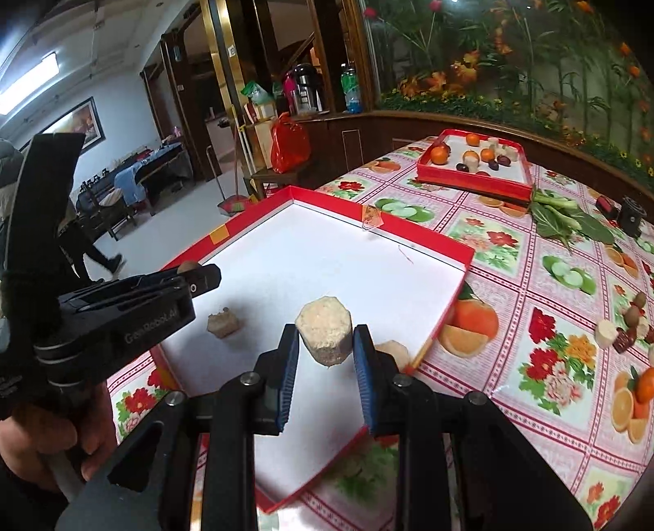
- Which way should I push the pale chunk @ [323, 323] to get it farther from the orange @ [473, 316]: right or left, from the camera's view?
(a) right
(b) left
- b
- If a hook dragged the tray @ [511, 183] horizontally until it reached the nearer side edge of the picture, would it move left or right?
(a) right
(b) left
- a
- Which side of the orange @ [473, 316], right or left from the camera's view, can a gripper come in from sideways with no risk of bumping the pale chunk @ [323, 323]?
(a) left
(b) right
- b
